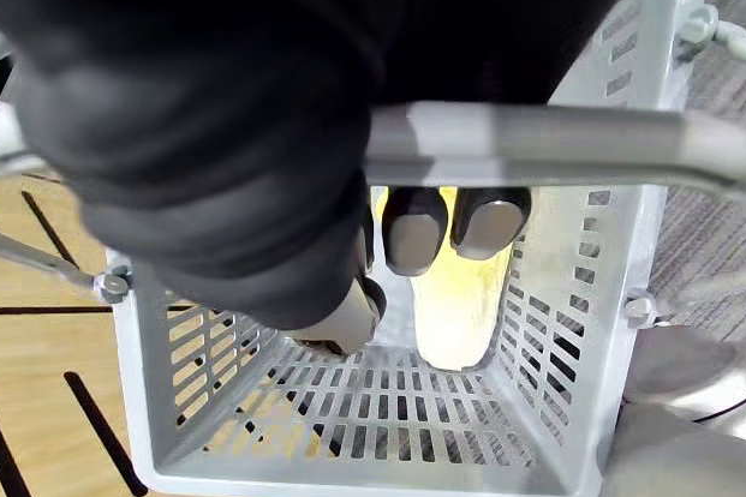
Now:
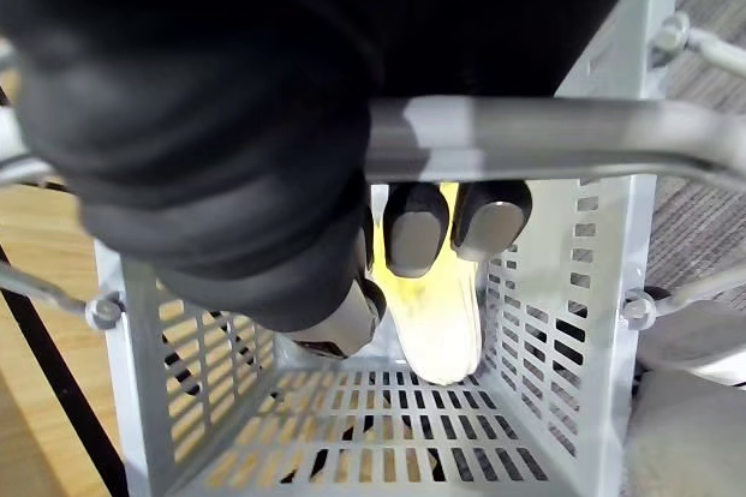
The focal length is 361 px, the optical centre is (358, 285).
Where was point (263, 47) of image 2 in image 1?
on the gripper
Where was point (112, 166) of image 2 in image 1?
on the gripper
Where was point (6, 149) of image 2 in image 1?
on the gripper
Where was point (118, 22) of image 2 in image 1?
on the gripper
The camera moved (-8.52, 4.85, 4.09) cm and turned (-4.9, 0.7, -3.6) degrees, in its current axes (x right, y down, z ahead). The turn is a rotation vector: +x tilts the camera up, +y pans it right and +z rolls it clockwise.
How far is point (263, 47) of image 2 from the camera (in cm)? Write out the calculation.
In image 1: it moves with the camera, so can't triangulate
Depth ≈ 4.2 cm
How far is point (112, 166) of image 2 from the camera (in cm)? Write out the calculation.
In image 1: it moves with the camera, so can't triangulate
Depth ≈ 4.4 cm
